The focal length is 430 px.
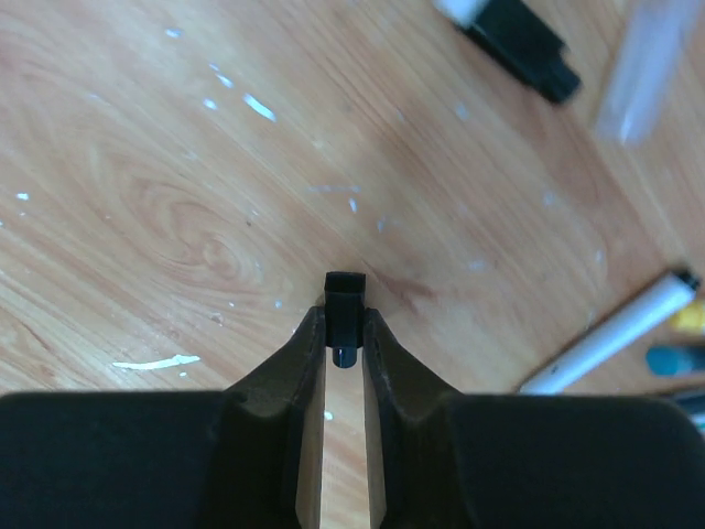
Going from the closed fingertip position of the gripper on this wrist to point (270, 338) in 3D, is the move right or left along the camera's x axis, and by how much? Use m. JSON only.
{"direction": "left", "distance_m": 0.023}

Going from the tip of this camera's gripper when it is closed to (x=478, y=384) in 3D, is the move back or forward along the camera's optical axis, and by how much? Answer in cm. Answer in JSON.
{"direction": "forward", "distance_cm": 2.2}

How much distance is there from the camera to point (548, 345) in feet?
0.525

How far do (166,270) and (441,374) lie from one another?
0.355 feet

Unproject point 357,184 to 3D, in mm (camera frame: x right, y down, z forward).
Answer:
(2, -23, 126)

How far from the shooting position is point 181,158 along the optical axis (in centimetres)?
12.2

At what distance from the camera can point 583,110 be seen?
0.378ft

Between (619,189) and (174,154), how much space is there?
0.430 ft

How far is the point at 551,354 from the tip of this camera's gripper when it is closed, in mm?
86

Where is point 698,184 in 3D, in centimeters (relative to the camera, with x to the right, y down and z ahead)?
(10.4, -2.3, 12.7)

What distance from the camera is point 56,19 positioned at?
103mm

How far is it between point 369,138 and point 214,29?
0.156ft

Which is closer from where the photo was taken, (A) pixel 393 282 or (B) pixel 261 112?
(B) pixel 261 112

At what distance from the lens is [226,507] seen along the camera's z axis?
37mm

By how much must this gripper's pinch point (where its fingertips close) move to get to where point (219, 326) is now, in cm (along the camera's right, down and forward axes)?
(-4.0, 0.4, 0.5)

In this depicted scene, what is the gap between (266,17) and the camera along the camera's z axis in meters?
0.103

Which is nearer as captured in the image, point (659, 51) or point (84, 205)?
point (659, 51)

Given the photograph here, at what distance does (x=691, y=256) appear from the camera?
13.9 centimetres

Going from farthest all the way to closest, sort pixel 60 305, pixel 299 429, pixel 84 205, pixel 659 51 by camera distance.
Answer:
1. pixel 60 305
2. pixel 84 205
3. pixel 659 51
4. pixel 299 429

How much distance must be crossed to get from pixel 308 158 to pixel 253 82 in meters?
0.024

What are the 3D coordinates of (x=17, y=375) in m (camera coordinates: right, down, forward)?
(-0.131, 0.045, 0.167)

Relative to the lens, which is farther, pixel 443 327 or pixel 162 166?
pixel 443 327

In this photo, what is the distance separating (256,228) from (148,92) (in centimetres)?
4.7

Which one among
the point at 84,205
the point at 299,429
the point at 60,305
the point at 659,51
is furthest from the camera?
the point at 60,305

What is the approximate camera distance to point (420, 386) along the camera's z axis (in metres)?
0.082

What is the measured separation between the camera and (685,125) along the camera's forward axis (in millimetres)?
117
